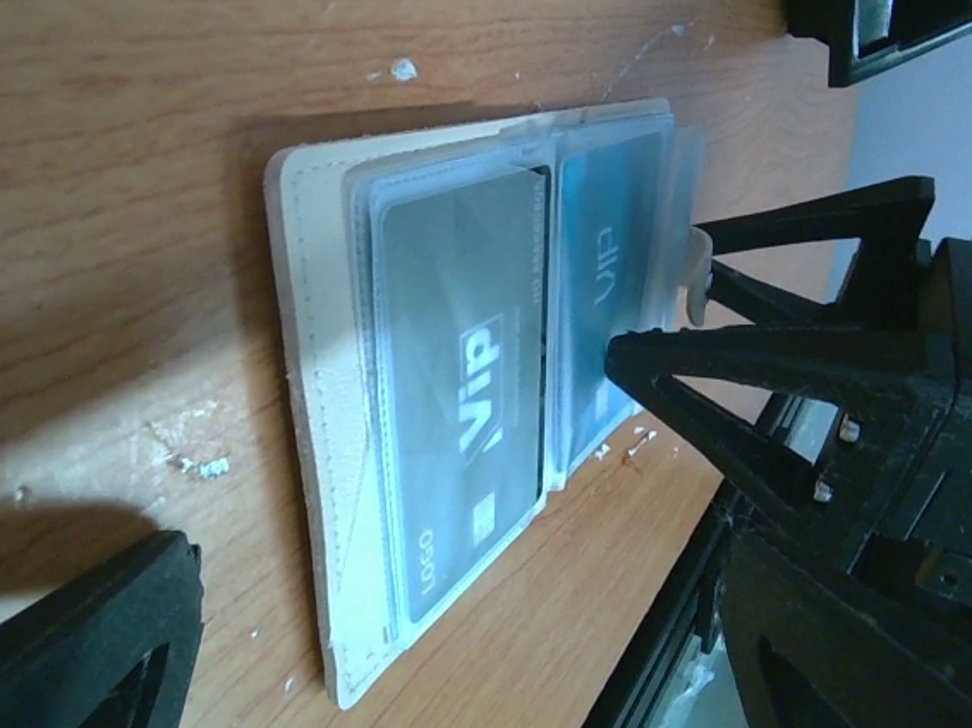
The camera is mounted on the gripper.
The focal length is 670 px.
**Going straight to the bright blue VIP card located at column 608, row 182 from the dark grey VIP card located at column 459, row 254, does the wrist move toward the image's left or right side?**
right

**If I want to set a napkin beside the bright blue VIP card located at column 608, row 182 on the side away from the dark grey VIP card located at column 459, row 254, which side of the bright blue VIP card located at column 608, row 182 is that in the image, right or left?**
right

